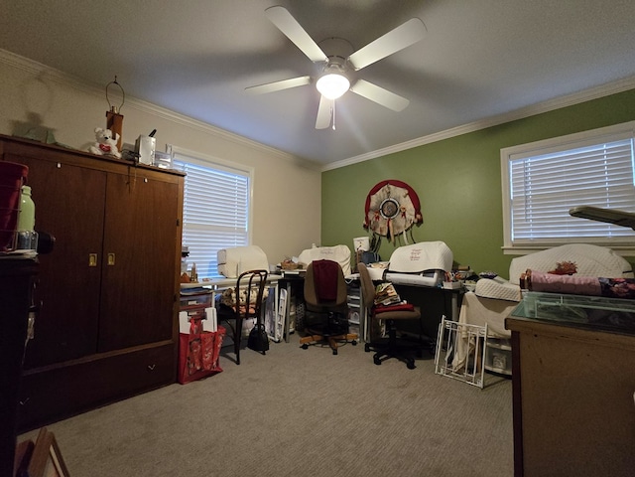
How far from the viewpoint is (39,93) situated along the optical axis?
2.33 meters

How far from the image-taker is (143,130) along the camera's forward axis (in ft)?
9.62

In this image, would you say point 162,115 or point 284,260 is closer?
point 162,115

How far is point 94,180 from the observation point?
2021 millimetres

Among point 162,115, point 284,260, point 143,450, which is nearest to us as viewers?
point 143,450

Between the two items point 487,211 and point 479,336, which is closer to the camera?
point 479,336

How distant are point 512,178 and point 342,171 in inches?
95.0

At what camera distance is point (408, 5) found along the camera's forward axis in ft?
5.69

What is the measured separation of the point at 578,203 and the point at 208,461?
3.68 metres

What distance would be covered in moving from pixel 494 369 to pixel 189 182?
3731mm

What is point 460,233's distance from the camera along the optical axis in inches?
134

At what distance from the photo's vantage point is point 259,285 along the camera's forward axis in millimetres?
3078

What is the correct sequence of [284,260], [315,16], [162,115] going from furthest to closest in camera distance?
[284,260] > [162,115] > [315,16]

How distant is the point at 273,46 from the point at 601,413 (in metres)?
2.53

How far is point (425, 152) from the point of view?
374 centimetres

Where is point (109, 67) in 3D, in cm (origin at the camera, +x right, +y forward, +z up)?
(-174, 234, 143)

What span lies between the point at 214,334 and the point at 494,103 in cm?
356

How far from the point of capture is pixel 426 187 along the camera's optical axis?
3.72 meters

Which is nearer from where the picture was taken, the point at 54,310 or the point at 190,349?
the point at 54,310

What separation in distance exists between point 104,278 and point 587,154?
171 inches

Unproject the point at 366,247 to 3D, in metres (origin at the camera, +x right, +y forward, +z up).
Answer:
(0.71, 4.05, -0.14)

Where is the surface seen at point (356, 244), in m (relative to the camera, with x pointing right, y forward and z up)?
(0.58, 4.14, -0.10)

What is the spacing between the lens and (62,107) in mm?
2447
